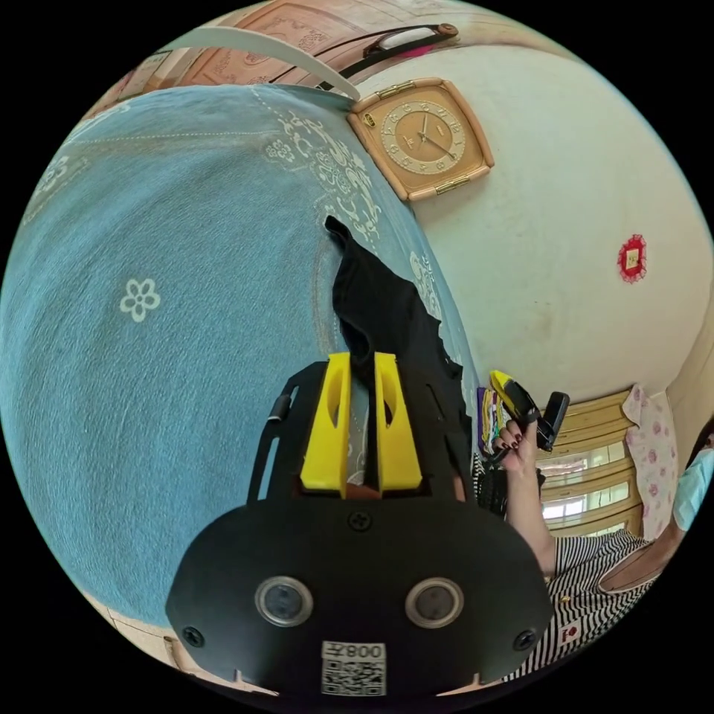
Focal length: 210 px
**How far off is the spot at pixel (297, 201) from whoever took this picture?
(a) 29.1cm
(b) 17.5cm**
(b)

**What's farther from the viewpoint: the spot at pixel (444, 477) or the spot at pixel (276, 201)?
(a) the spot at pixel (444, 477)
(b) the spot at pixel (276, 201)**
(b)

**Camera-to-spot at pixel (396, 280) range?
(a) 19.1cm
(b) 33.1cm**
(b)

**Now determine: the spot at pixel (262, 486) or the spot at pixel (225, 391), which is farther from the camera?
(a) the spot at pixel (225, 391)
(b) the spot at pixel (262, 486)**
(a)

**What depth does the camera see the spot at pixel (285, 429) at?
(a) 4.0cm
(b) 7.6cm**
(b)

**What's the straight distance from the spot at pixel (297, 201) over to the spot at pixel (285, 429)?
(a) 44.5cm
(b) 90.1cm
(c) 22.0cm
(d) 10.9cm**
(c)

